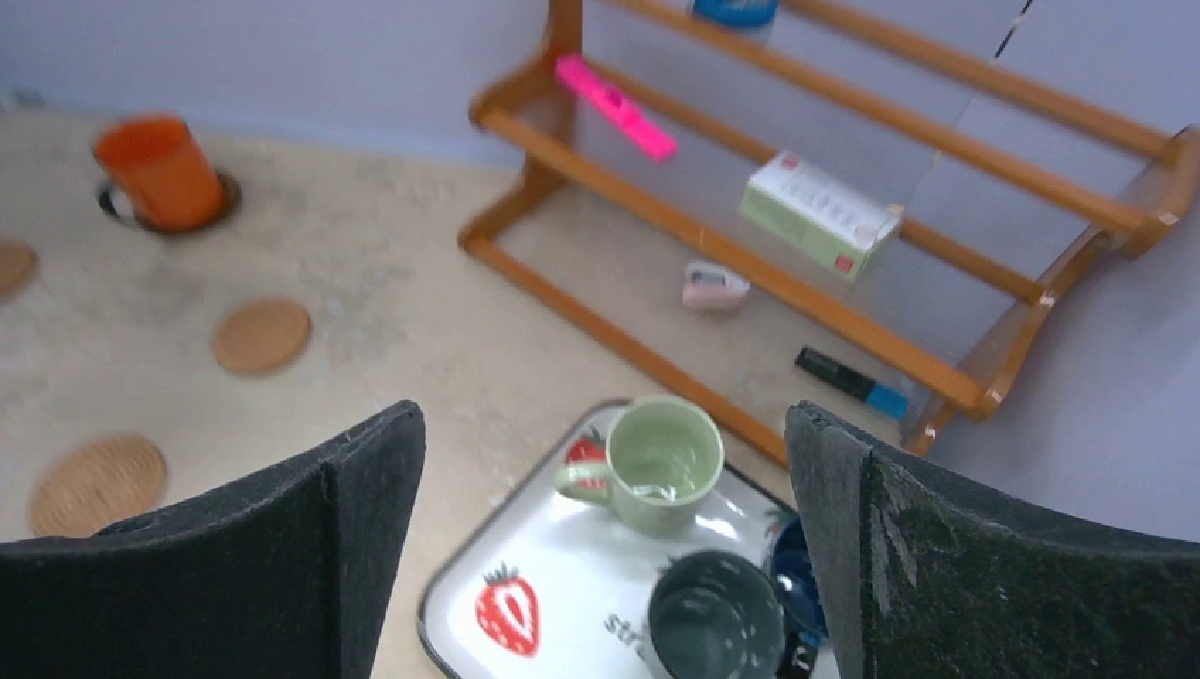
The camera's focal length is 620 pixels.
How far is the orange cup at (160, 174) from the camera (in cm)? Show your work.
True size ≈ 8.2 cm
Edges: (127, 196), (198, 149)
Apparent size = √((198 - 127)² + (196 - 149)²) = 85 px
Distance = focal length × true size / apparent size = 620 × 8.2 / 85 = 59.8 cm
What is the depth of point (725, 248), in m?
0.481
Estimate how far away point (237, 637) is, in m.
0.075
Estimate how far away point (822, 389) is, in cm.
59.3
